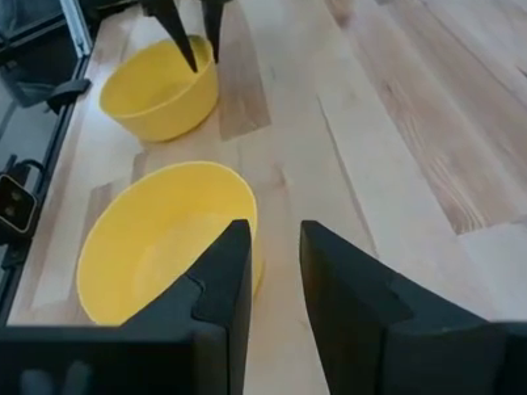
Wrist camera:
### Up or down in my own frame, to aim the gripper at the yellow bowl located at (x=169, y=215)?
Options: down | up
down

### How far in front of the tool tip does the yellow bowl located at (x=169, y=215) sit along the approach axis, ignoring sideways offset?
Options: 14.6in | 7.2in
7.2in

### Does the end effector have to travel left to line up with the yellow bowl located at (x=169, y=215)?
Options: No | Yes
Yes

